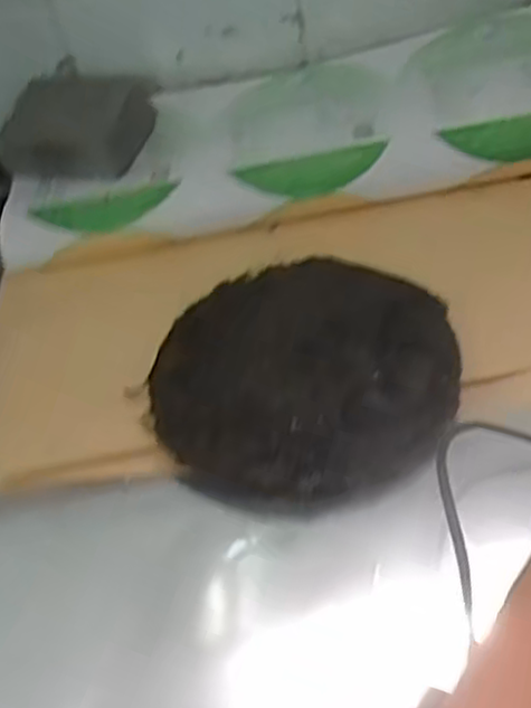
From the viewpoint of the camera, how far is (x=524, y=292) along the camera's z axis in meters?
0.539

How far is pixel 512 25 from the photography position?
64.6cm

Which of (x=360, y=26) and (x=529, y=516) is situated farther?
(x=360, y=26)

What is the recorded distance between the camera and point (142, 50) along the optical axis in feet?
2.282

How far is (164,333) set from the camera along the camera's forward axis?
0.565 metres

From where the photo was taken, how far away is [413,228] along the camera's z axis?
1.896ft

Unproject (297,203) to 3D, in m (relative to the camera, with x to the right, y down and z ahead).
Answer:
(0.025, -0.116, 0.617)

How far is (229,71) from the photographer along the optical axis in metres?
0.711

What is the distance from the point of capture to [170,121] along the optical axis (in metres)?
0.664

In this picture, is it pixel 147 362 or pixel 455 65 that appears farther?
pixel 455 65

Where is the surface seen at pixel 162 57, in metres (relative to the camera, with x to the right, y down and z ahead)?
(-0.088, -0.255, 0.701)

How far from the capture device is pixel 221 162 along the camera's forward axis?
0.621 meters

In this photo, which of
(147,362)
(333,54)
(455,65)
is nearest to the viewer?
(147,362)

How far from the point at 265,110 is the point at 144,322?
0.726 feet

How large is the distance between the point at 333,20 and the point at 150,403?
382mm

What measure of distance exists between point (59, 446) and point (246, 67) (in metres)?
0.380

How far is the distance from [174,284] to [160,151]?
117 mm

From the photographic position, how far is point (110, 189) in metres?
0.621

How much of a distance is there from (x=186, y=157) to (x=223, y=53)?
5.18 inches

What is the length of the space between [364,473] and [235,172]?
0.275 meters

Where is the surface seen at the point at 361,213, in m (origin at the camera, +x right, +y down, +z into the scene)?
(0.073, -0.107, 0.605)

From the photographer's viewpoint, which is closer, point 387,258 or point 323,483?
point 323,483

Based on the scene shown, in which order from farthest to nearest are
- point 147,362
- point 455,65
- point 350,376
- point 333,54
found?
point 333,54 > point 455,65 > point 147,362 > point 350,376
